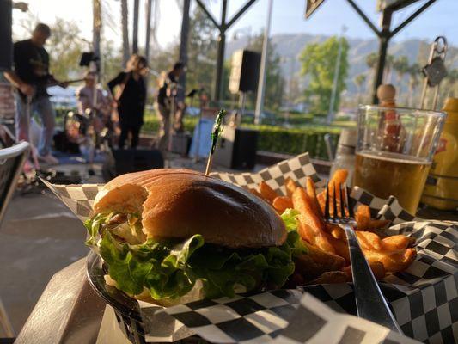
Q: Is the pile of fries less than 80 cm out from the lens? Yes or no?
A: yes
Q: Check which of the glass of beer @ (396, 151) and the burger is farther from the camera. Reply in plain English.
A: I'd go with the glass of beer.
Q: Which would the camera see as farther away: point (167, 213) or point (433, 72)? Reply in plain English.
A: Point (433, 72).
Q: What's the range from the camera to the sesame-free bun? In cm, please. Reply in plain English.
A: That's 35.3 cm.
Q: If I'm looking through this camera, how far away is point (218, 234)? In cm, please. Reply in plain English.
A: It's roughly 35.1 cm from the lens.
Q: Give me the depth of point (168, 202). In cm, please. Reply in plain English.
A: 35.7 cm.
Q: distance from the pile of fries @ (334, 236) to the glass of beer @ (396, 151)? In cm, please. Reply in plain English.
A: It's about 11.2 cm.
